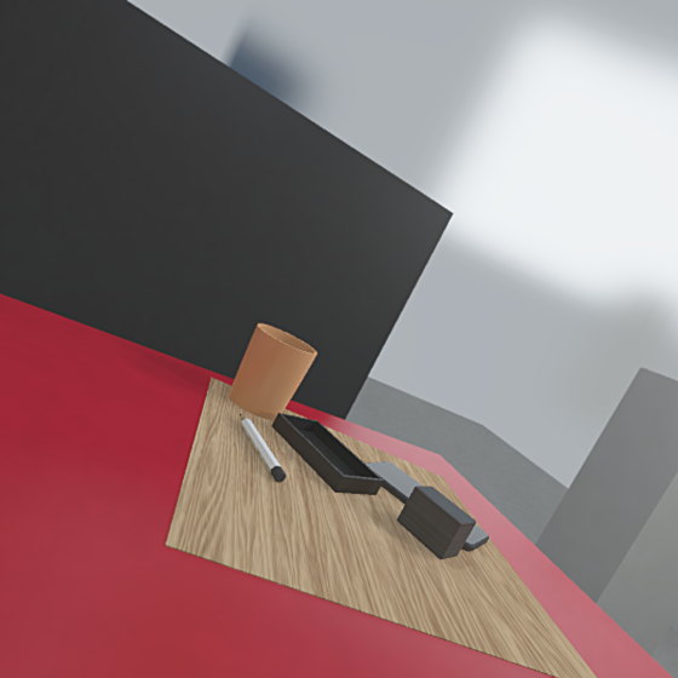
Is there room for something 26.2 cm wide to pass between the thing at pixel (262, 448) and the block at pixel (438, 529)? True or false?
False.

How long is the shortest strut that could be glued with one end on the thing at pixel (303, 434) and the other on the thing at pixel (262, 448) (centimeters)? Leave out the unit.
4.2

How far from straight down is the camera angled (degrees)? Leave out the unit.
83

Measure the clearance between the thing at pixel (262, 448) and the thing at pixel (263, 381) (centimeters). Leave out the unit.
3.2

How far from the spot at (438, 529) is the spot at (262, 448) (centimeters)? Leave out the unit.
17.6

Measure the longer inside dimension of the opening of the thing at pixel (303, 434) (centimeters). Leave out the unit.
11.6

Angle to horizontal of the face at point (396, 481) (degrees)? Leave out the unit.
1

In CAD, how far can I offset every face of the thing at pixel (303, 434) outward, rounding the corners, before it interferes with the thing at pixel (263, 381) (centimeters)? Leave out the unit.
1.5

